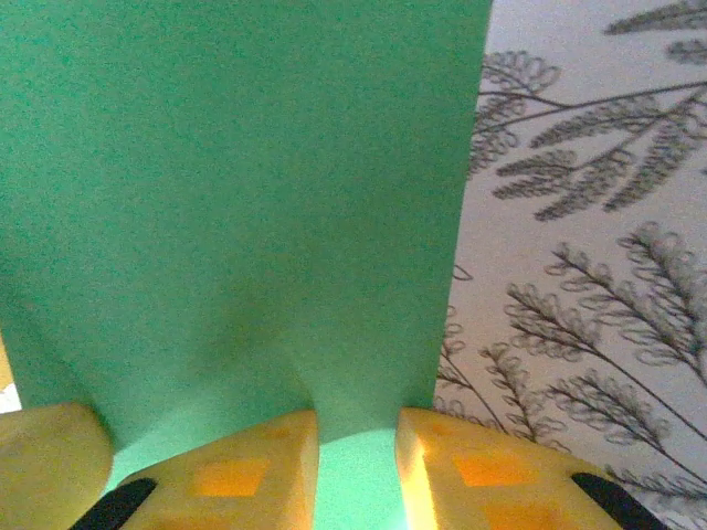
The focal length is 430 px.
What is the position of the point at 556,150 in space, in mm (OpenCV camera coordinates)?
(29, -17, 63)

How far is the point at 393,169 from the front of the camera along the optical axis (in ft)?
0.233

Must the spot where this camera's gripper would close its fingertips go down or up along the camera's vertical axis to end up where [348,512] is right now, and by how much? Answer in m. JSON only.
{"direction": "down", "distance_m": 0.023}

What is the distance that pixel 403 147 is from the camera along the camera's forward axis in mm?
69

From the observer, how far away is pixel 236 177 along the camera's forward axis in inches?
3.07

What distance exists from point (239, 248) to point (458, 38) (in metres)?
0.052

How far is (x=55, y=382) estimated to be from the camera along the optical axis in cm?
10.4

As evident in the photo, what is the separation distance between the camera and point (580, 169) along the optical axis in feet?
0.203

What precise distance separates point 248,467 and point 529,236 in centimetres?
5.9

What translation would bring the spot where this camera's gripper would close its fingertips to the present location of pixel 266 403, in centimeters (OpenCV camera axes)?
(-2.1, -0.5, 0.1)

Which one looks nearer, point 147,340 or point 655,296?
point 655,296

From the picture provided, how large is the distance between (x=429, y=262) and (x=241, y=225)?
0.035 m

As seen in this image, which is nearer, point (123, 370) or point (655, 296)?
point (655, 296)

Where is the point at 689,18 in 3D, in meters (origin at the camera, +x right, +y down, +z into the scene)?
(0.040, -0.030, 0.051)

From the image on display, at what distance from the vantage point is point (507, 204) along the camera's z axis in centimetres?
6.8

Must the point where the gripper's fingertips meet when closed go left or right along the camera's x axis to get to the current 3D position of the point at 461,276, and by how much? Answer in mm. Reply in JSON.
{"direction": "right", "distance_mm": 17}

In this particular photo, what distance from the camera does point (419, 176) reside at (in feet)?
0.232

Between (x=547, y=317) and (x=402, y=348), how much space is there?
27 millimetres

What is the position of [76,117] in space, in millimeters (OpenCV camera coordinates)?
(-53, -28, 80)

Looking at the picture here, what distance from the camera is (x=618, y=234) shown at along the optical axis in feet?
0.202

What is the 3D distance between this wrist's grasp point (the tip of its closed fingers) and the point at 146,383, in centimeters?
5.0

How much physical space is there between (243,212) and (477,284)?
0.145 ft

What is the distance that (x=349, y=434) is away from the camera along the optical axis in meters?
0.092

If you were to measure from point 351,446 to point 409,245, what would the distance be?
1.87 inches
